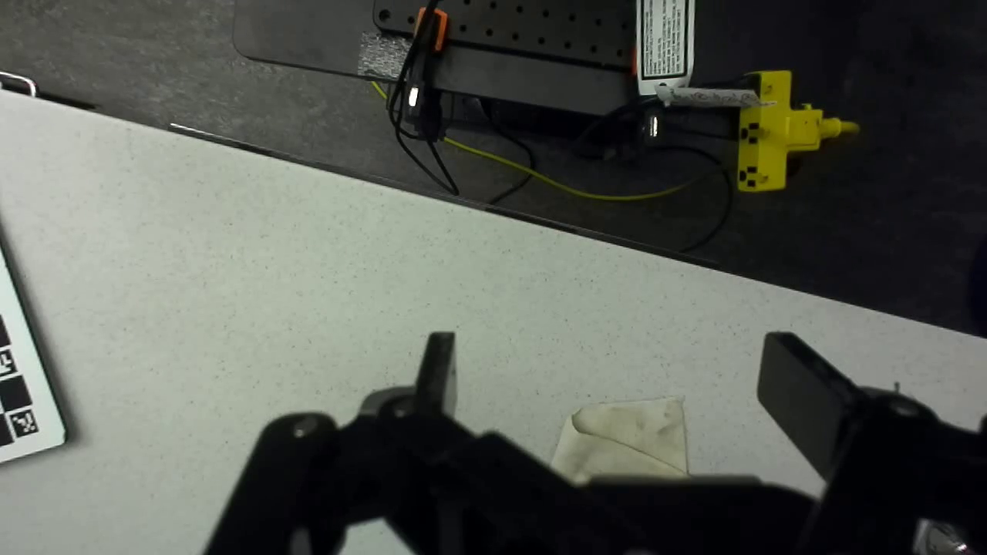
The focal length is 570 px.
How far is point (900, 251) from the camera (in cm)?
134.0
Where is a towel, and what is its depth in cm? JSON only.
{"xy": [633, 435], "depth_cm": 54.0}
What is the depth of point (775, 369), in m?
0.151
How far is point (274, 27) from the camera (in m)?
0.572
